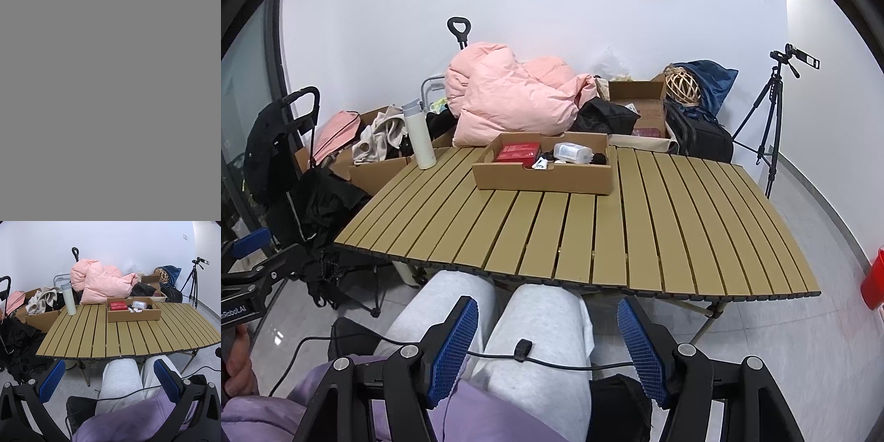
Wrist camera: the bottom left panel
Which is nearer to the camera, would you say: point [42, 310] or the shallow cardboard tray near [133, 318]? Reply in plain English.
In the comparison between point [42, 310] and the shallow cardboard tray near [133, 318], the closer to the camera is the shallow cardboard tray near [133, 318].
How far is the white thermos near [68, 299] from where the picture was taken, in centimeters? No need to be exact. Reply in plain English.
The white thermos near [68, 299] has a depth from the camera of 60 centimeters.
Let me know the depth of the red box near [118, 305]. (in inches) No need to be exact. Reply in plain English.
The z-distance from the camera to the red box near [118, 305] is 26 inches.
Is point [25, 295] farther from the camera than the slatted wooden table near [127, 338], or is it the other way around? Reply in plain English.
Of point [25, 295] and the slatted wooden table near [127, 338], the camera is farther from point [25, 295].
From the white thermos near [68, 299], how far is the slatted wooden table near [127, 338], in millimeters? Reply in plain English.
The distance separating the white thermos near [68, 299] and the slatted wooden table near [127, 338] is roughly 428 millimeters.
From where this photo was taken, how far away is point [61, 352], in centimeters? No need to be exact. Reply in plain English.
The z-distance from the camera to point [61, 352] is 42 centimeters.
